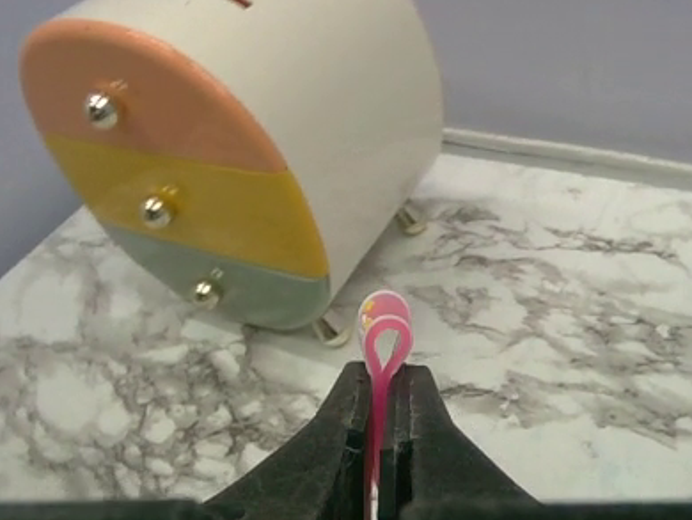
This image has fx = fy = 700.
Is point (119, 389) or is point (183, 77) the farther one from the camera? Format: JSON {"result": "point (119, 389)"}
Figure out whether point (373, 178) or point (455, 7) is nearer the camera. Format: JSON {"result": "point (373, 178)"}
Distance from camera: which is greater, point (662, 203) or point (219, 63)? Format: JSON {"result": "point (662, 203)"}
Checking: how far is point (643, 275) from point (183, 77)? Report lengths in metres. Format: JSON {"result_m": 0.334}
please estimate depth for point (643, 275)
Report lengths in metres. Format: JSON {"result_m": 0.485}
